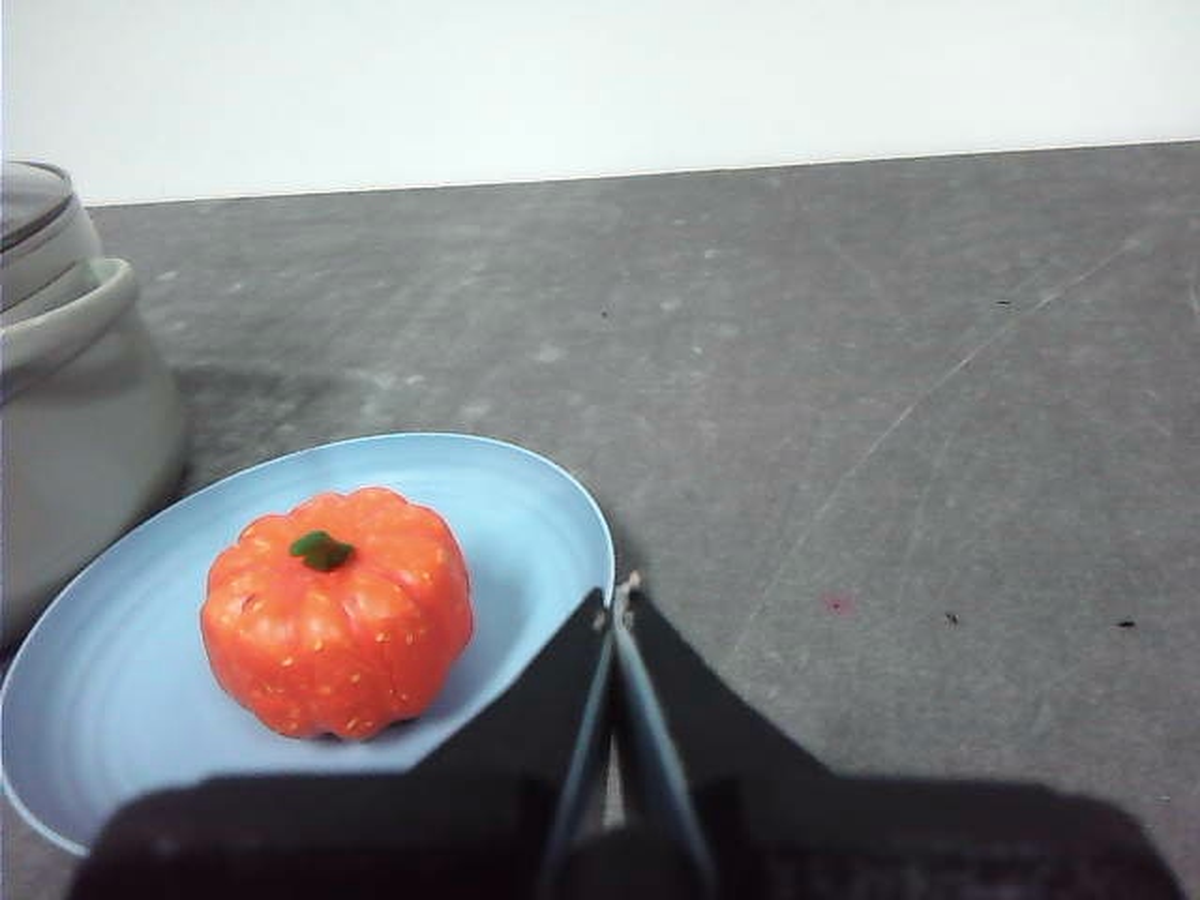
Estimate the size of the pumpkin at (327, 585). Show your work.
Physical size ≈ 7.6 cm
Edge pixels: (297, 506), (382, 729)
Size in the image = √((382 − 297)² + (729 − 506)²) = 239 px
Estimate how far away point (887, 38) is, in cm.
65.4
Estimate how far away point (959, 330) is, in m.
0.442
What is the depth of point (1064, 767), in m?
0.233
